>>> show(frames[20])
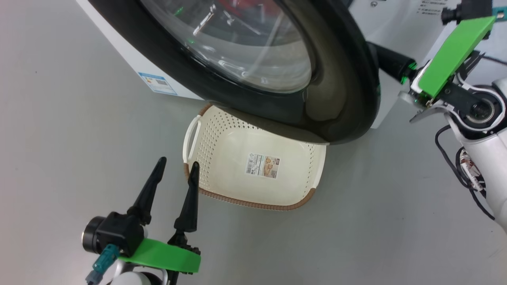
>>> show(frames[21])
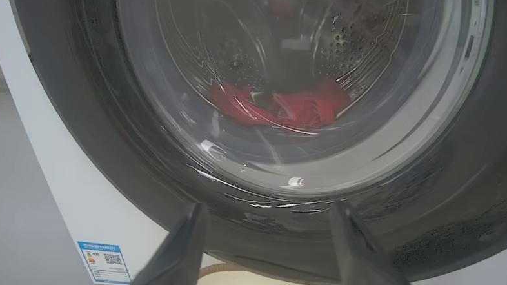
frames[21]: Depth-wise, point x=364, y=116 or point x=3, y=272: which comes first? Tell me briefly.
Going with point x=364, y=116.
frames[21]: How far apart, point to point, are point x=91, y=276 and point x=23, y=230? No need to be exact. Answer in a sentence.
I'd say 28 centimeters.
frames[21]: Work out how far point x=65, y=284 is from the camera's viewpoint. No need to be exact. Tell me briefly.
Roughly 58 centimeters from the viewpoint.
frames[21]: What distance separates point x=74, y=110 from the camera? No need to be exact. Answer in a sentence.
It's about 33 centimeters away.
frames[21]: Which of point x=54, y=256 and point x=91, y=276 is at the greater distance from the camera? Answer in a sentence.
Point x=54, y=256 is the more distant one.
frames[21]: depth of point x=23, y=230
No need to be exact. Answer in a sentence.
That's 70 centimeters.
